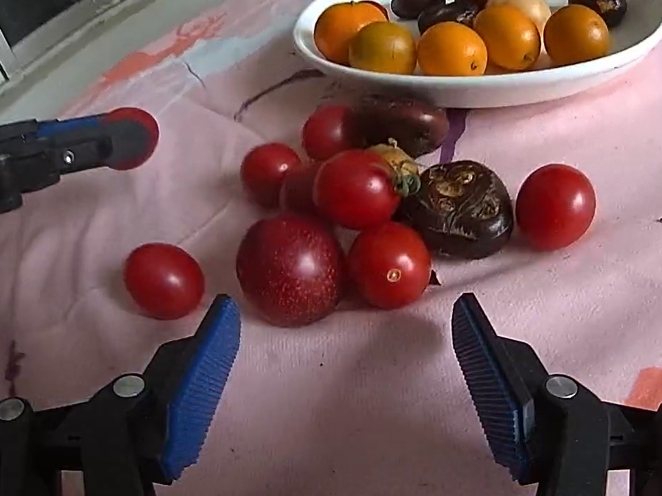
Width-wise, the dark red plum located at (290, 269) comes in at 36 millimeters.
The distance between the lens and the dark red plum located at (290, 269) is 135 millimeters.
